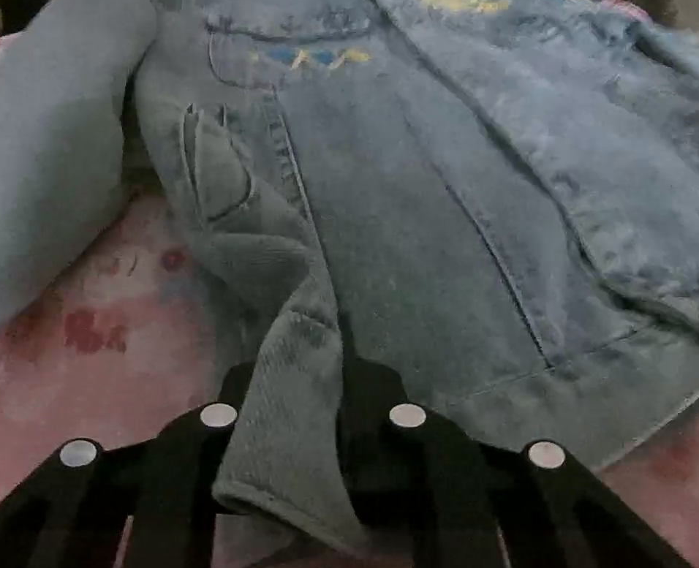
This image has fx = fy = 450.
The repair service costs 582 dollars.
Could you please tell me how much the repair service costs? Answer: 582 dollars
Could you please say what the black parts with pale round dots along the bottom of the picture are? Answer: The gripper's fingers
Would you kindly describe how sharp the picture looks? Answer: Somewhat soft and blurry
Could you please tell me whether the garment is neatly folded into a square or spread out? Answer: It is spread out, with one lower edge bunched up near the gripper.
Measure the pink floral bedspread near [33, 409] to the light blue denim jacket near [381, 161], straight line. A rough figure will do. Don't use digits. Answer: Seven inches.
